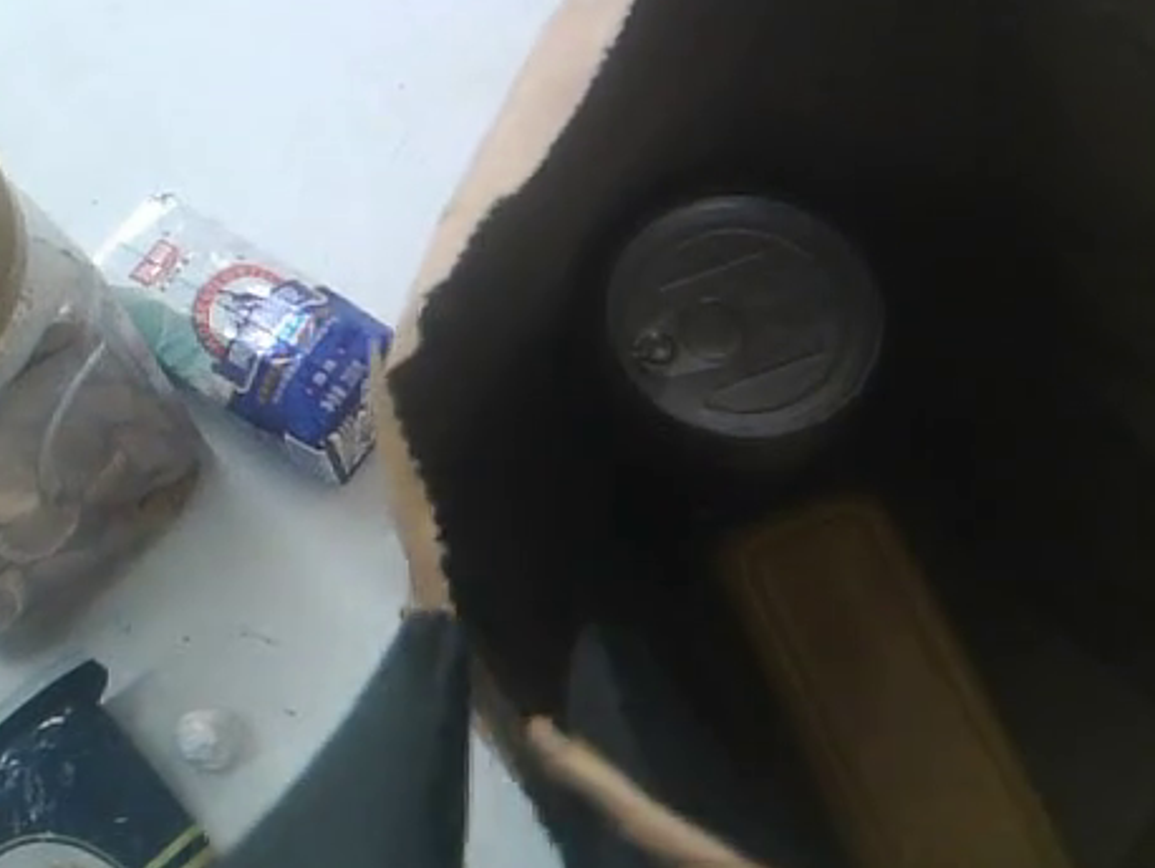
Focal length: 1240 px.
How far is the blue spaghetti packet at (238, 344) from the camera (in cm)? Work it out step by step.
Physical span ≈ 4.9 cm
Edge pixels: (204, 398), (289, 269)
Span in the image = √((289 − 204)² + (398 − 269)²) = 154 px
Depth = focal length × physical span ÷ span in the image = 1240 × 4.9 ÷ 154 = 39.5 cm
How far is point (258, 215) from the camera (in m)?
0.465
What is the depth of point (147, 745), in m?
0.380
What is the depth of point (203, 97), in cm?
49.1
